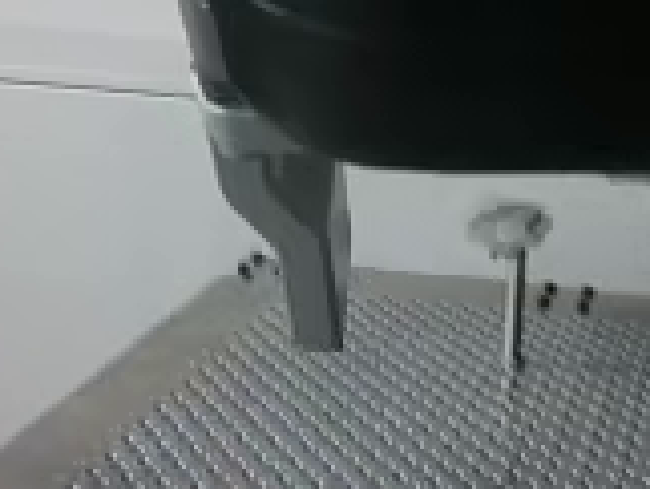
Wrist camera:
depth of point (155, 313)
(in m) No need to be exact. Answer: 1.6
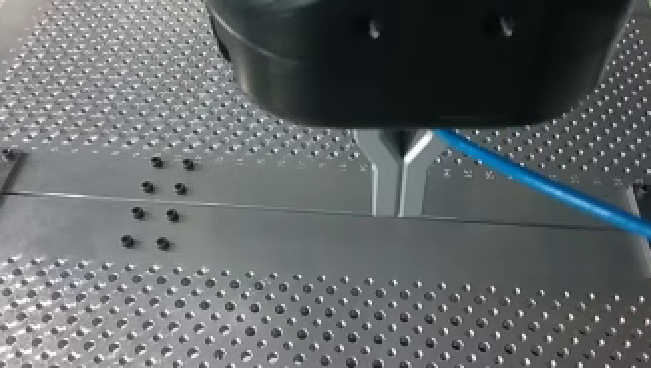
depth of point (66, 213)
(in m) No need to be exact. Answer: 0.5
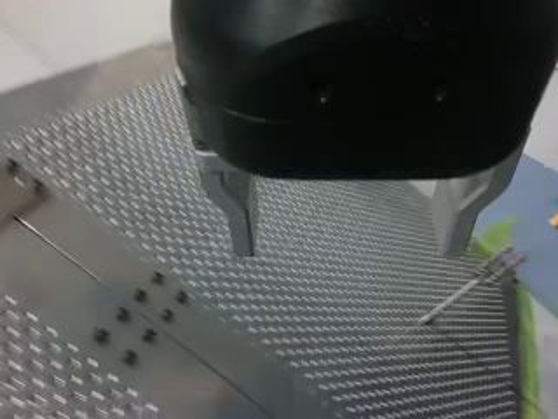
depth of point (67, 164)
(in m) No need to be exact. Answer: 0.6
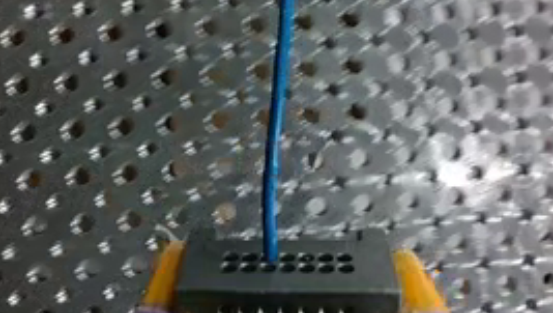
depth of point (299, 148)
(in m) No need to be exact. Answer: 0.3
